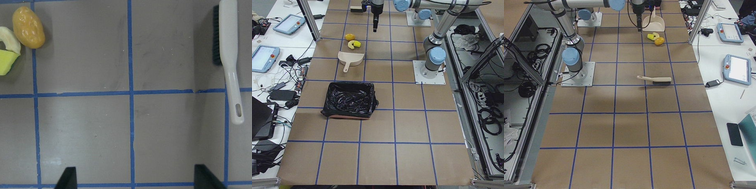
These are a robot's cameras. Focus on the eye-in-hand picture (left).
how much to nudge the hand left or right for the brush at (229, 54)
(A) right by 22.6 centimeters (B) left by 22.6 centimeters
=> A
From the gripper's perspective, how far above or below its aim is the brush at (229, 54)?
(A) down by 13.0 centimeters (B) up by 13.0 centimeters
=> B
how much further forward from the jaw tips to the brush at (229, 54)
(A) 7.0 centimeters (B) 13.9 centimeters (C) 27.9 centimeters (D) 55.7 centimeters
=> C
